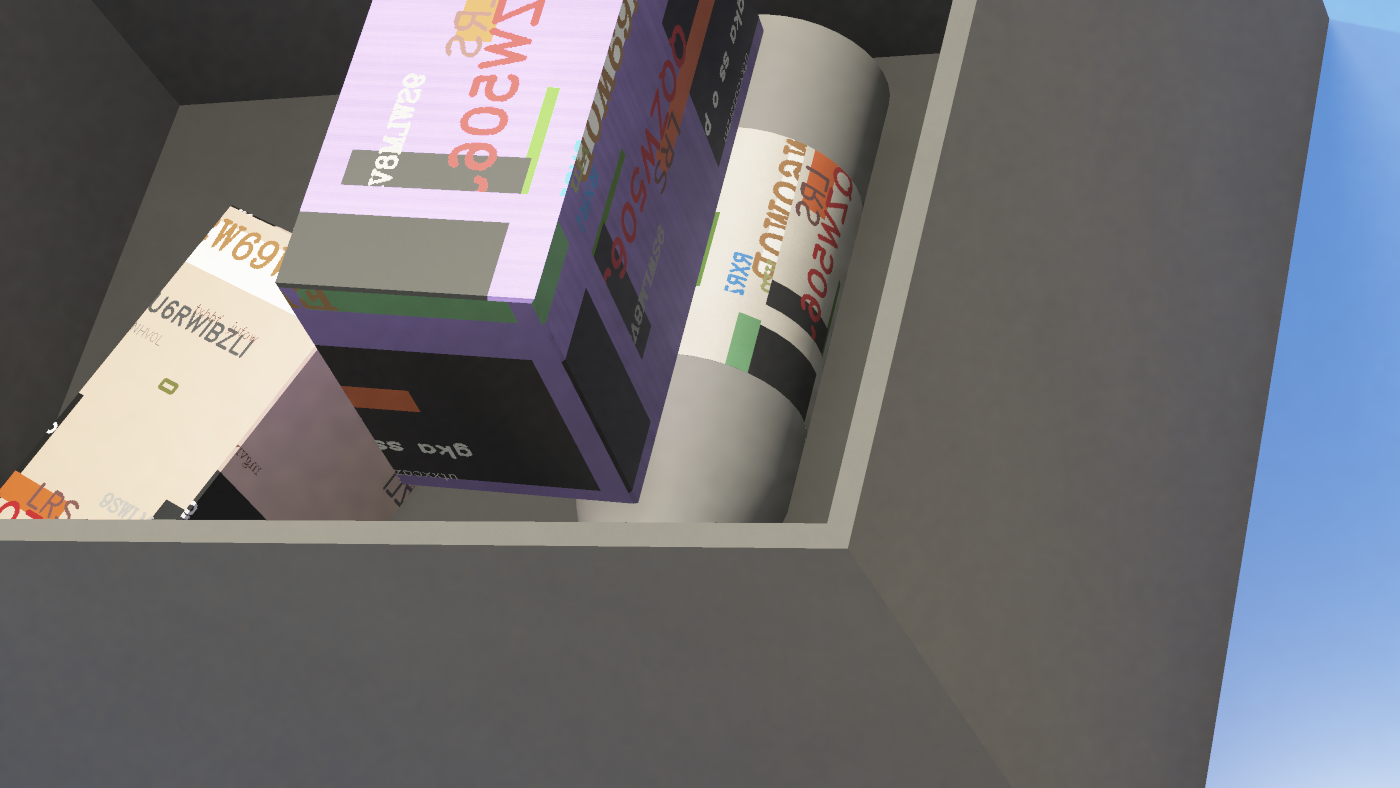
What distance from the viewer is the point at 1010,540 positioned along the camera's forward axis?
621 millimetres

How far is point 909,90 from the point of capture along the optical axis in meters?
0.901

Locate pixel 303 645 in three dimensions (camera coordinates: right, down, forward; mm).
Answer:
(-84, 54, 642)

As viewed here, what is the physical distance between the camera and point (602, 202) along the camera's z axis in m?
0.737

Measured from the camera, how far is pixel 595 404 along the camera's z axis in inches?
29.23

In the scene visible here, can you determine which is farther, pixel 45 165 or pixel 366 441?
pixel 45 165

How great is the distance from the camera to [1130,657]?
2.263 feet

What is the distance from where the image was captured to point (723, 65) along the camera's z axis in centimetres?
81.9

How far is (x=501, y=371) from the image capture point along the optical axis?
0.731 metres

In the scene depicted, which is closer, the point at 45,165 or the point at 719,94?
the point at 719,94

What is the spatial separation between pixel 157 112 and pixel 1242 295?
1.340 feet

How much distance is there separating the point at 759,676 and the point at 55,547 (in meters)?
0.150

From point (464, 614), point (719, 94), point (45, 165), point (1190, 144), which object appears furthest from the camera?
point (45, 165)

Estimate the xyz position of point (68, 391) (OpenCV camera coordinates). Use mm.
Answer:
(-203, -1, 971)

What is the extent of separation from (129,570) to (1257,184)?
0.323 m

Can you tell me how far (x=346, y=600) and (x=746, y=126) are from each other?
262mm

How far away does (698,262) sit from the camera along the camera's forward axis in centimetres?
81.0

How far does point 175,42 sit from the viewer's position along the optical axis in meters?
0.995

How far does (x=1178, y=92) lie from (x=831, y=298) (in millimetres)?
138

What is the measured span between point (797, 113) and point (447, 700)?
25.2 cm

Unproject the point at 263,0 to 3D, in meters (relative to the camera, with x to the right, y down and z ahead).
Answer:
(-0.139, -0.126, 0.963)

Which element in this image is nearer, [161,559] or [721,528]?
[721,528]

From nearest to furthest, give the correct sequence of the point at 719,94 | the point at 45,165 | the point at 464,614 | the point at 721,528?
the point at 721,528 → the point at 464,614 → the point at 719,94 → the point at 45,165
